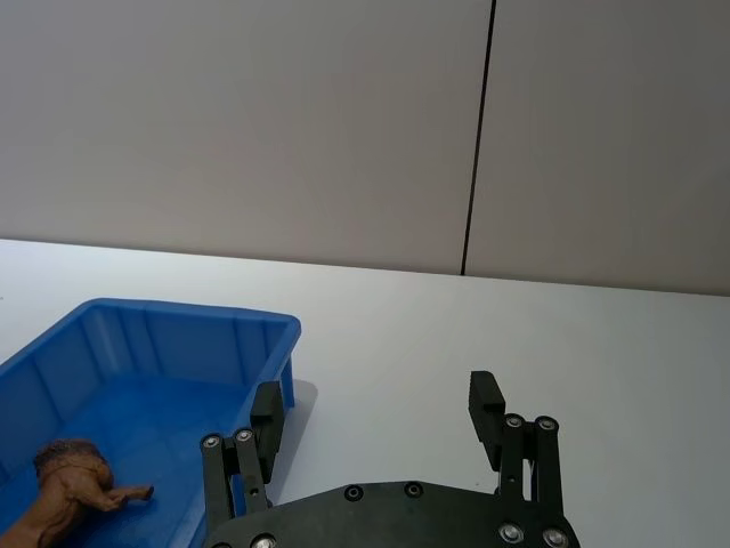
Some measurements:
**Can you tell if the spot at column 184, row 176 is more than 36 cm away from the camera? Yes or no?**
yes

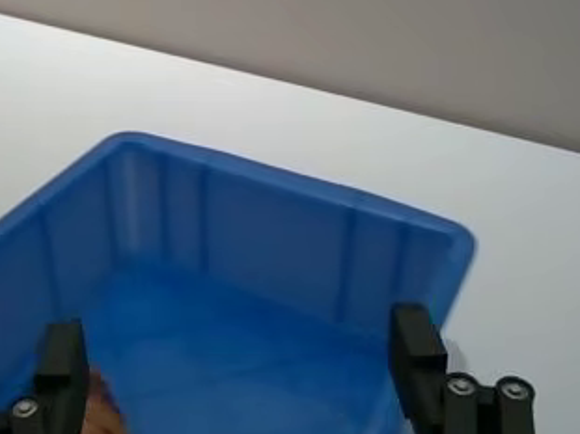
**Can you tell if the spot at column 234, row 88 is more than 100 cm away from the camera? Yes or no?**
no

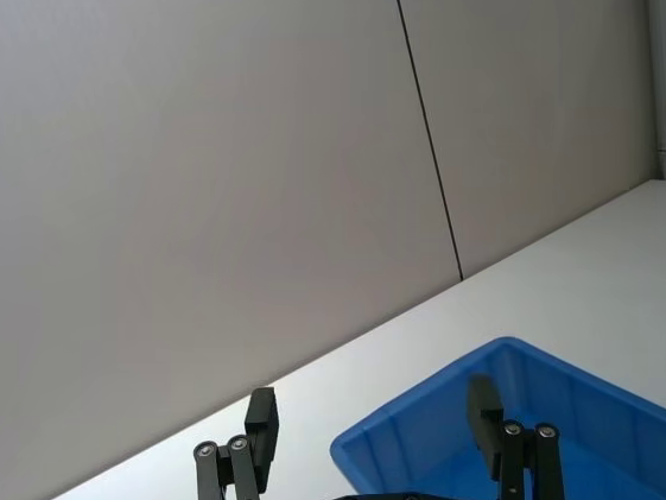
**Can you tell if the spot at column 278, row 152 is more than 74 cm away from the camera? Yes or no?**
no

